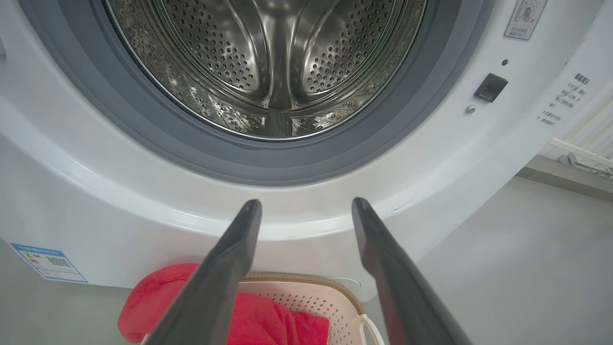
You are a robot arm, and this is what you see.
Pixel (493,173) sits 0.245 m from the camera.
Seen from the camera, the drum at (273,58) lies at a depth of 0.476 m.
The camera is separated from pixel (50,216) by 0.244 m.
